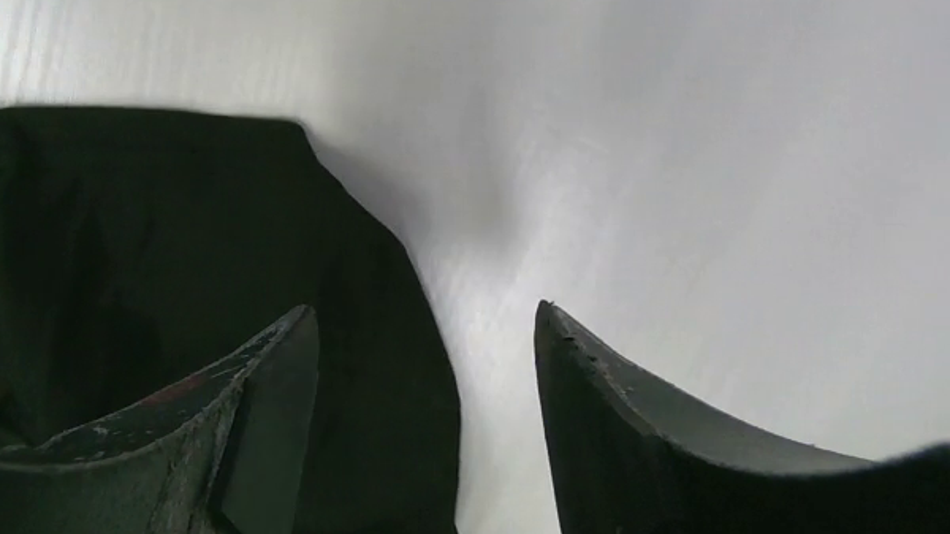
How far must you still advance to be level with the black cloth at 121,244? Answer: 1.3 in.
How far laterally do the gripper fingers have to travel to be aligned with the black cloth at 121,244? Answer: Left by 3.5 in.
